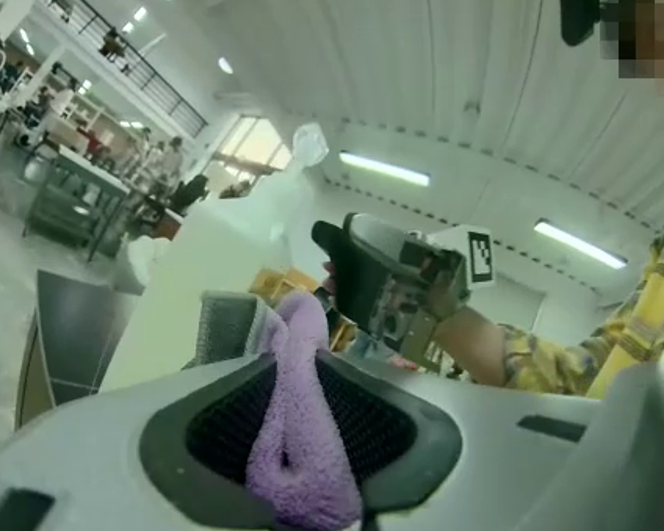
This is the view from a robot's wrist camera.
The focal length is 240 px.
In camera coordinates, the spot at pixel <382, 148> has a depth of 3032 millimetres.
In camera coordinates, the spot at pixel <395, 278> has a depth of 226 millimetres.
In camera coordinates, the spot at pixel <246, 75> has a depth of 2363 millimetres.
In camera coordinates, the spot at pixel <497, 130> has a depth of 1873 millimetres.
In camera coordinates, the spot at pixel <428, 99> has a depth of 1956 millimetres.
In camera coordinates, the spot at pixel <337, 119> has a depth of 2906 millimetres.
